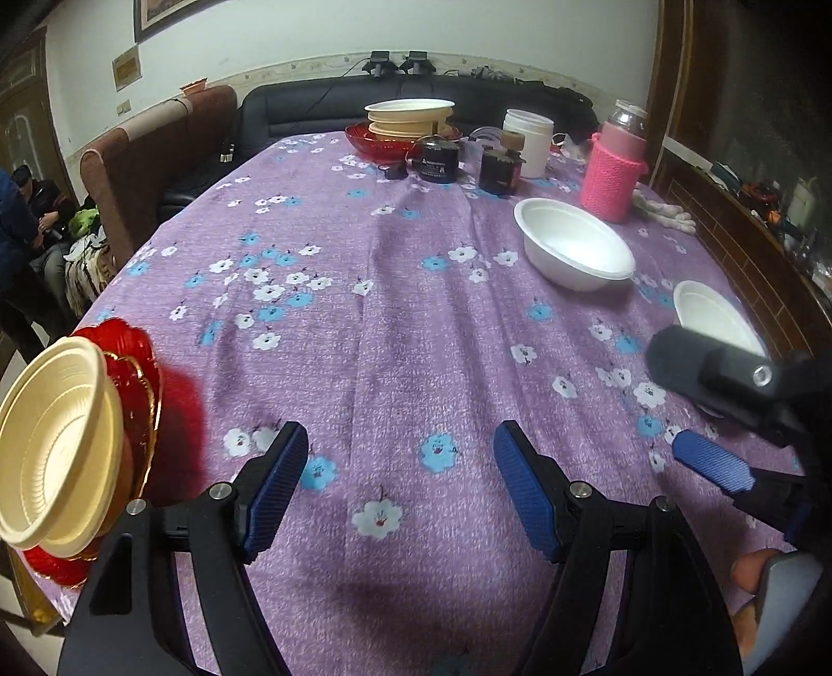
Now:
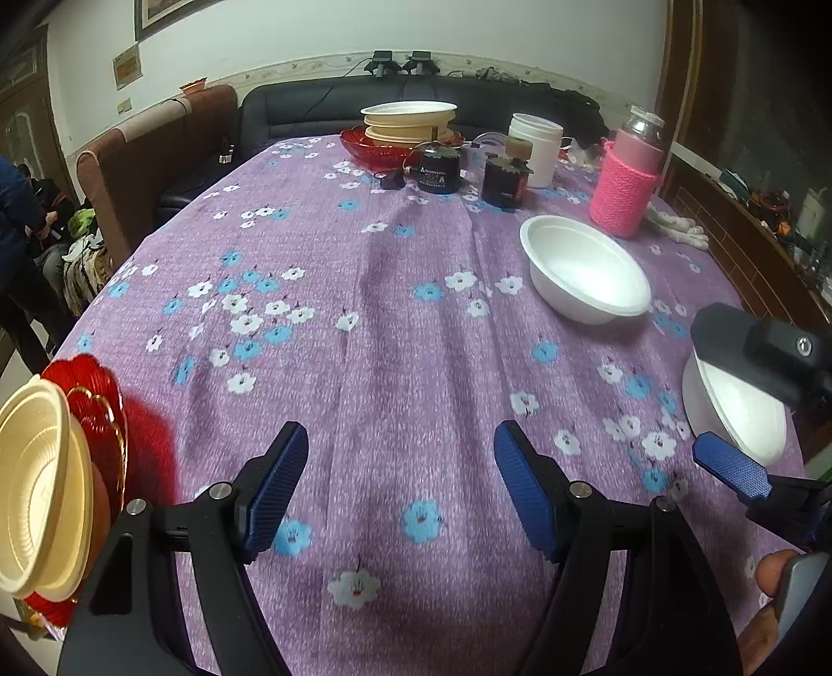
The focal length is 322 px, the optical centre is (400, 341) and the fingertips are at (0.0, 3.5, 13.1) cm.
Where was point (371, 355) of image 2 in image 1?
[386, 314]
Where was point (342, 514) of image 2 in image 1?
[364, 449]
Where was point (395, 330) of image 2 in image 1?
[407, 294]
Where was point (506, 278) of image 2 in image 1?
[503, 253]
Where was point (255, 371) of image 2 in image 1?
[279, 330]
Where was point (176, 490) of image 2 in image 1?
[204, 435]
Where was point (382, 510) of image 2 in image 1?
[401, 444]
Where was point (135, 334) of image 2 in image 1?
[158, 306]
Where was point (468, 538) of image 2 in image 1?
[482, 465]
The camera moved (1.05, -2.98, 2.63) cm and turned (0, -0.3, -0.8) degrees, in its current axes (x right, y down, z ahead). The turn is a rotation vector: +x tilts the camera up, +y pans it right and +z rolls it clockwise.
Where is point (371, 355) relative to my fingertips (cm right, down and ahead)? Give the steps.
Same point in image 1: (386, 314)
Lens distortion: small
With the camera's turn undone = (386, 314) rotated by (0, 0.3, 0.8) degrees = (388, 314)
Parallax in y = 314 − 355 = -41 px
Pixels from centre = 314 − 341 = -27 px
Depth = (focal length × move down − pixels from centre × move ahead) / parallax = (322 × (-2.98) − (-27) × 2.63) / (-41) = (-959.56 − (-71.01)) / (-41) = -888.55 / (-41) = 21.7 cm
Right of the camera = (x − centre x) × depth / focal length = (371 − 400) × 21.7 / 322 = -2.0 cm
Down from the camera = (y − centre y) × depth / focal length = (355 − 341) × 21.7 / 322 = 0.9 cm
Offset = (right, down, depth) − fingertips = (-2.0, 0.9, 21.7) − (0.0, 3.5, 13.1) = (-2.0, -2.6, 8.6) cm
Would the fingertips close on that exact spot? no
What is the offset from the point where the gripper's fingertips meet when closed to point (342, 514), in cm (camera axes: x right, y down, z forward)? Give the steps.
Same point in image 1: (364, 449)
Lens distortion: too large to triangulate
Depth ≈ 14.9 cm
Right of the camera ≈ -3.0 cm
Down from the camera ≈ 9.1 cm
Offset = (right, down, depth) − fingertips = (-3.0, 9.1, 14.9) − (0.0, 3.5, 13.1) = (-3.0, 5.6, 1.8) cm
Would the fingertips close on that exact spot? no
